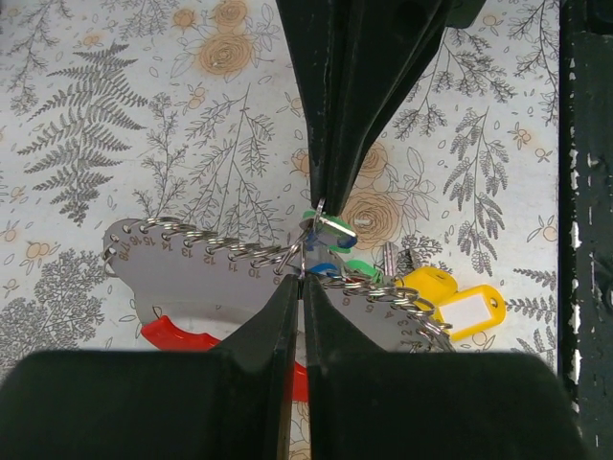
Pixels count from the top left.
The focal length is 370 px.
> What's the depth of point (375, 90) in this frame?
It's about 10.3 centimetres away.
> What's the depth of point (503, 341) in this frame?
It's about 19.4 centimetres away.
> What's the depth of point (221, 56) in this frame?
It's about 28.2 centimetres away.
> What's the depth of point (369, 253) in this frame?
It's about 21.8 centimetres away.
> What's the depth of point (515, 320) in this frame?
It's about 19.6 centimetres away.
